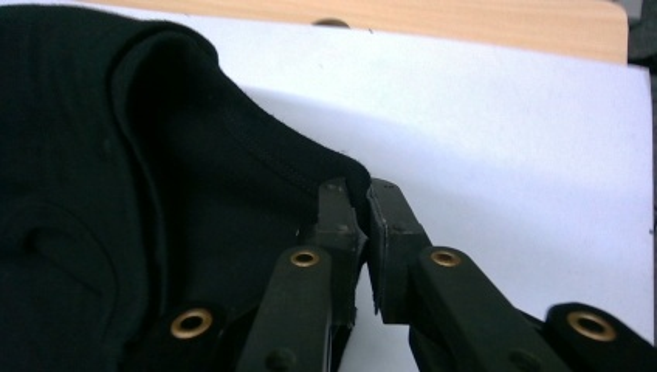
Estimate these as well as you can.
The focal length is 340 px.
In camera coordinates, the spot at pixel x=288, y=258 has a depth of 7.1 centimetres.
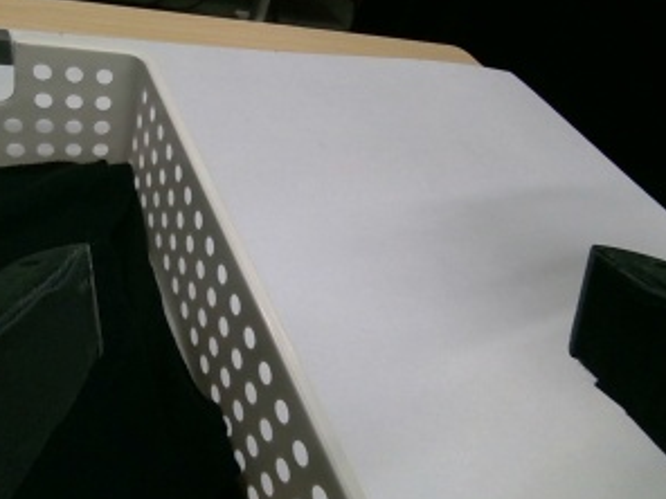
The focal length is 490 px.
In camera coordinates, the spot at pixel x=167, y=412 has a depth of 20.1 centimetres.
